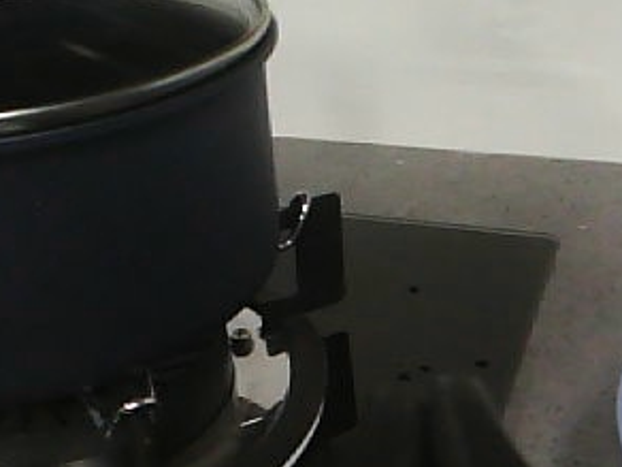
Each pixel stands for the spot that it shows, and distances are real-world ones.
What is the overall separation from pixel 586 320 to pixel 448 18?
0.205m

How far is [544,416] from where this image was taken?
0.385 metres

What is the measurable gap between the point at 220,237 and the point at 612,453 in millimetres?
159

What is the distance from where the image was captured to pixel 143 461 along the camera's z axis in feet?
1.042

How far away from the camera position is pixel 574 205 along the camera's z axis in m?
0.528

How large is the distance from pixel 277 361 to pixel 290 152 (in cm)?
23.5

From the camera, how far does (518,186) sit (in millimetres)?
554

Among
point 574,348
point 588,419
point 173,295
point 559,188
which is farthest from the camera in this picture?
point 559,188

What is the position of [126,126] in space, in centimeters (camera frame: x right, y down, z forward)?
(-4.7, -2.8, 27.7)

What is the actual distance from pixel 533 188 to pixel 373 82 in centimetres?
11.5

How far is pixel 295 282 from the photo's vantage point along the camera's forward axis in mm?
430

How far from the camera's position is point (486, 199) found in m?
0.545

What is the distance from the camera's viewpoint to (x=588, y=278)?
0.470 m

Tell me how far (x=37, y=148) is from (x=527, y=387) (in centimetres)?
21.7

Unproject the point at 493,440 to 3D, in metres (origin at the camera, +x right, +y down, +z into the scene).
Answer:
(0.017, 0.019, 0.098)

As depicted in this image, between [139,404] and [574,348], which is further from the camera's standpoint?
[574,348]

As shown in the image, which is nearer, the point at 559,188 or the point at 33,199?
the point at 33,199

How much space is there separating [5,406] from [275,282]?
0.146m

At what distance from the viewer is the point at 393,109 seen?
60.2cm

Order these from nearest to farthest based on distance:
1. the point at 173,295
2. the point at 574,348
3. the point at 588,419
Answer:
the point at 173,295 → the point at 588,419 → the point at 574,348

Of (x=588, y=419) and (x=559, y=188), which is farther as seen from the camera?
(x=559, y=188)

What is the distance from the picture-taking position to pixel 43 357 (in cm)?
29.7

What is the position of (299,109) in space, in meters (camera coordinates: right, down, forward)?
(-0.007, -0.073, 0.618)
